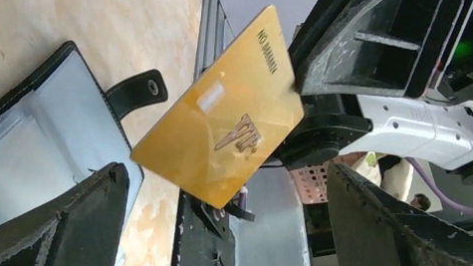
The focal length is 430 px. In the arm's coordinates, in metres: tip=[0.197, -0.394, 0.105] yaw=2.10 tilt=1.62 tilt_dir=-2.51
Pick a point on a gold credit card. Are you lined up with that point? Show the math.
Gold credit card: pixel (237, 114)
Going straight down, the gripper lands at: (225, 170)
Offset right in the picture ≈ -0.023 m (measured in the arm's xy plane; from this camera angle, the point appears right of the landing spot)
Offset up in the picture ≈ 0.001 m
Picture right, in the arm's axes = (cos(yaw), sin(yaw)) = (cos(2.10), sin(2.10)) = (-0.505, 0.863)
Picture up, in the arm's axes = (-sin(yaw), cos(yaw)) = (-0.863, -0.505)
Move = offset right × picture right + offset up × picture up = -0.023 × (-0.505, 0.863) + 0.001 × (-0.863, -0.505) = (0.011, -0.020) m
Target = tip + move = (0.197, -0.394) + (0.011, -0.020) = (0.208, -0.414) m
Length of the move = √(0.011² + (-0.020)²) = 0.023 m
Lined up (within 0.02 m)? 0.023 ≥ 0.02, so no
